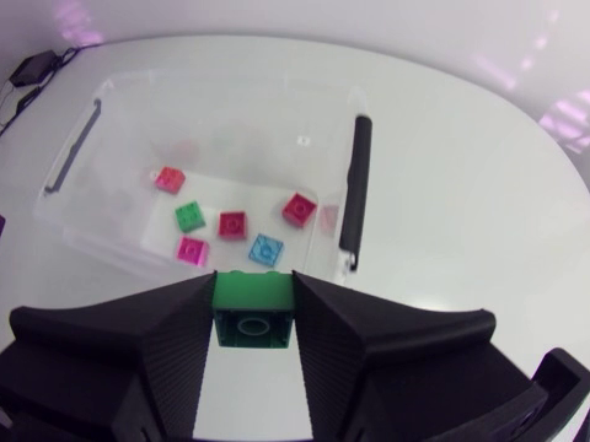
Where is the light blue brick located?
Inside the clear plastic container.
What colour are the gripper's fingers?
The gripper's fingers are black.
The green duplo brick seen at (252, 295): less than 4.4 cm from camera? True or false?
False
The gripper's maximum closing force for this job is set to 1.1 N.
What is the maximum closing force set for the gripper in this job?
1.1 N.
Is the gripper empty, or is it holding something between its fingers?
The gripper is holding a brick between its fingers.
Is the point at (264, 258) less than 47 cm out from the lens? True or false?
True
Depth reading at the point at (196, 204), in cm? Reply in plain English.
The camera is 34.9 cm from the point at (196, 204).
